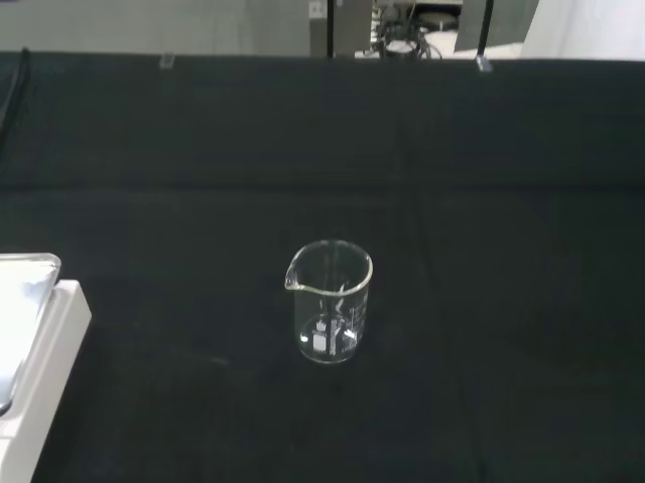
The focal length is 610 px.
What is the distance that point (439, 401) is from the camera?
0.54 metres

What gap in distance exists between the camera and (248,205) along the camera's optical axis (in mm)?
721

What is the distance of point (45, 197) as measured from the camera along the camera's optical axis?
0.72m

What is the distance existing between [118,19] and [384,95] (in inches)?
43.34

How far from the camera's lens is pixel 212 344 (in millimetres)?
574

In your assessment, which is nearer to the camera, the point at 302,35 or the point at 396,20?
the point at 302,35

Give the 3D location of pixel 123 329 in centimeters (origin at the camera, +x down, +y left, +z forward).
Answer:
(8.2, 19.0, 58.4)

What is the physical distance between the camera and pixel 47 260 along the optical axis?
1.822ft

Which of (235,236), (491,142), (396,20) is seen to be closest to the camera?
(235,236)

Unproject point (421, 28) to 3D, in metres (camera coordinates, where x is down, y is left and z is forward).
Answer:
(-0.881, -0.396, 2.544)

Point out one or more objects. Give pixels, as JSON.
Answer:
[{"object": "beaker", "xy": [330, 303]}]

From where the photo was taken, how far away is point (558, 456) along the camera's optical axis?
0.51 m

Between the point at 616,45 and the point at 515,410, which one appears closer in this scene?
the point at 515,410

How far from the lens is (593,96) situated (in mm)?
929

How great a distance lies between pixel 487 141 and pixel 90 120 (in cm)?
53.7

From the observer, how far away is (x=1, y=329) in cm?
50.1

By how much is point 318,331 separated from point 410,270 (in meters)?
0.15

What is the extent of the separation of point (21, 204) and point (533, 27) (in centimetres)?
149.9
